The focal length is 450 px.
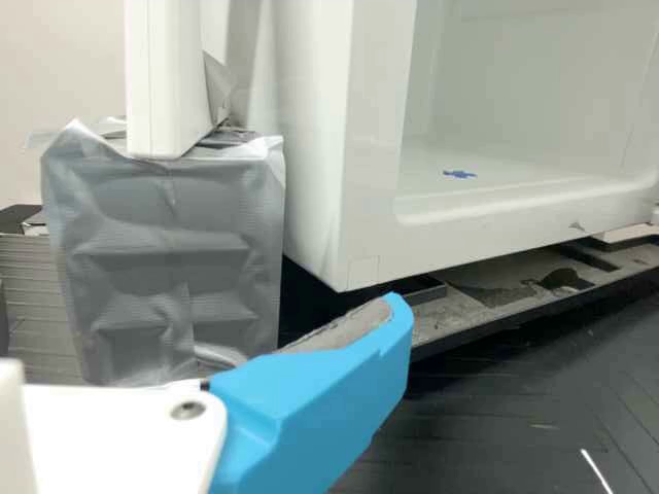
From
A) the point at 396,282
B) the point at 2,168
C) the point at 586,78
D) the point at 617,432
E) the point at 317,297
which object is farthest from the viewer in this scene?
the point at 2,168

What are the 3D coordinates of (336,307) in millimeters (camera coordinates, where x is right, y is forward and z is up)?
(1, 288, -39)

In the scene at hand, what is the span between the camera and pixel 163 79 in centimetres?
17.0

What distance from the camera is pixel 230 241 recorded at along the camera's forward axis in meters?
0.197

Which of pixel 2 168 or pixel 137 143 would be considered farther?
pixel 2 168

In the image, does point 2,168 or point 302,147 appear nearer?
point 302,147

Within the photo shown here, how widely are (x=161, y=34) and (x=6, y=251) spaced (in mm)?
283

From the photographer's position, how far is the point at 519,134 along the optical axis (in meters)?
0.458

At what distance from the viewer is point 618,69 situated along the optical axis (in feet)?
1.224

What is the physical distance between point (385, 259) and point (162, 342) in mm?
115

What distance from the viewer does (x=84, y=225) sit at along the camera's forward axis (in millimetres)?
183

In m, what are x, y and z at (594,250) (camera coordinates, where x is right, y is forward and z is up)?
(0.201, 0.350, -0.003)

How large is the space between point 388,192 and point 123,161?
117mm

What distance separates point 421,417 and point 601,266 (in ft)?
0.689

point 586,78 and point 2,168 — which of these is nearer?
point 586,78

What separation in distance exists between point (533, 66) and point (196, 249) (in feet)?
1.282

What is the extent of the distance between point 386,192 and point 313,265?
54 millimetres

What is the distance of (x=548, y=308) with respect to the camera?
256mm

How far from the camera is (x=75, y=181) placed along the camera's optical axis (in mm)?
176

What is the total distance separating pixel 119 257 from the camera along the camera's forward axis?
0.191 metres

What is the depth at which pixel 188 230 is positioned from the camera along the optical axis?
7.54 inches

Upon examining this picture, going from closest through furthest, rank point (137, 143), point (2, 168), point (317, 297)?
1. point (137, 143)
2. point (317, 297)
3. point (2, 168)

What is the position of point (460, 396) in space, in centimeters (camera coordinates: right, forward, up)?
(6.1, 21.7, -7.2)
